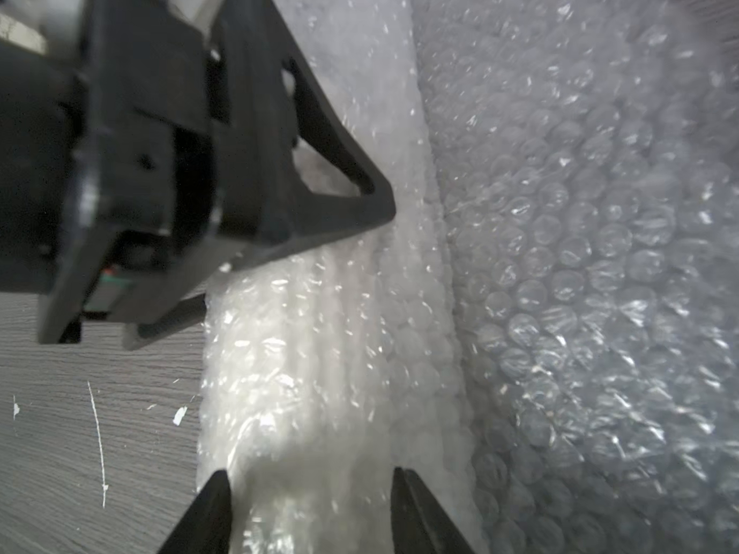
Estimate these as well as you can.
What is the true 3D distance from the surface at (176, 370) to the surface at (473, 544), in cm?
=> about 16.6 cm
The surface at (184, 94) — depth, in cm?
=> about 7.1 cm
Can you estimate how far the surface at (184, 94) is from the surface at (611, 534), in cm?
=> about 15.5 cm
How much distance separates the camera from the surface at (473, 544), in cm?
=> about 11.9 cm
Can you tell me whether the surface at (176, 370) or the surface at (214, 312) is closer to the camera?
=> the surface at (214, 312)
distance from camera to the surface at (515, 151), in cm?
=> about 14.9 cm
What depth does the camera see the surface at (611, 534) at, in cm?
=> about 11.2 cm
Distance from the surface at (214, 312) to the surface at (617, 298), in cm?
=> about 12.9 cm
